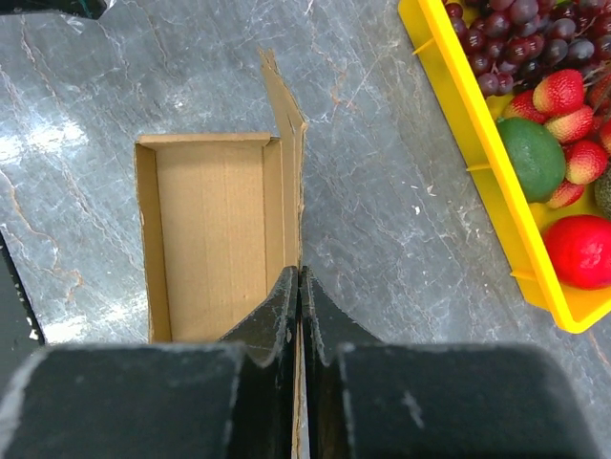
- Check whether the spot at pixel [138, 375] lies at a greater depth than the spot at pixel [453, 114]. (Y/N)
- N
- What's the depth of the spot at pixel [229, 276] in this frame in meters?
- 0.320 metres
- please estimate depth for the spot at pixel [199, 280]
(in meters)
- 0.314 metres
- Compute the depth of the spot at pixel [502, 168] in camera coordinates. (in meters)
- 0.321 metres
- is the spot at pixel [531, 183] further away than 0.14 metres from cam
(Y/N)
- Y
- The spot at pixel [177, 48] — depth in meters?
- 0.310 metres
